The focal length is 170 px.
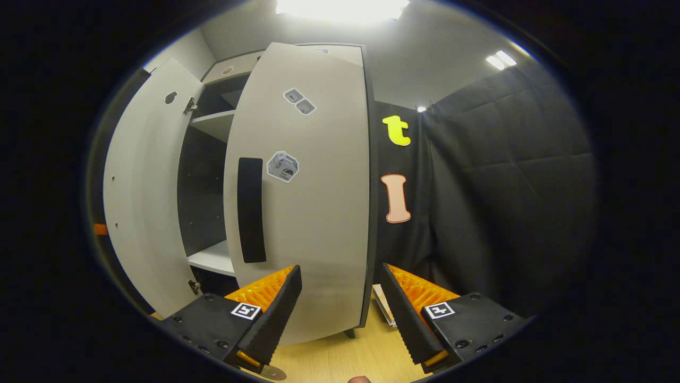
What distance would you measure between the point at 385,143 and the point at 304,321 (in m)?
1.061

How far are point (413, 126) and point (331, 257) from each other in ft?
3.864

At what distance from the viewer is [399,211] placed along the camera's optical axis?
931 millimetres

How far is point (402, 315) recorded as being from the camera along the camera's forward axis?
0.249 ft

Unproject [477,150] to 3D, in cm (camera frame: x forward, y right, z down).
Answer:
(62.9, 70.9, -26.4)

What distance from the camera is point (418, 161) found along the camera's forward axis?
40.55 inches

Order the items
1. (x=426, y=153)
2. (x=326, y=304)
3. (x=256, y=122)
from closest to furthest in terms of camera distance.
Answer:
(x=256, y=122) → (x=326, y=304) → (x=426, y=153)

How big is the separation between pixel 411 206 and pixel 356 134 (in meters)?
0.783

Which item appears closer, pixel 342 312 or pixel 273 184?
pixel 273 184

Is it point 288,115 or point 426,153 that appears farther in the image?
point 426,153

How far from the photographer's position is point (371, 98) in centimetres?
33.4

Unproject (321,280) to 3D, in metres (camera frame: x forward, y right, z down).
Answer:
(0.323, -0.042, 0.209)

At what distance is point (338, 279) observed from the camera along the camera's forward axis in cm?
33.2

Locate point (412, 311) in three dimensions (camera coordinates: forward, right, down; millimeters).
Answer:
(67, 41, 74)

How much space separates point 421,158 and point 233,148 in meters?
1.079

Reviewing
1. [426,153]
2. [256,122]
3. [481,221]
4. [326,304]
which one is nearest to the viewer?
[256,122]

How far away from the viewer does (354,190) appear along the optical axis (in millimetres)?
334

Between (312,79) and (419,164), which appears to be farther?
(419,164)

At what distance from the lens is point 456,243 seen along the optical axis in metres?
0.742

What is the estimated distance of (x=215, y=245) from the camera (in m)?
0.477

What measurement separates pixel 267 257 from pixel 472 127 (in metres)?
1.090

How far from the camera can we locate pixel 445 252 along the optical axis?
2.615 ft

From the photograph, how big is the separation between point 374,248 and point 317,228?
0.453 feet
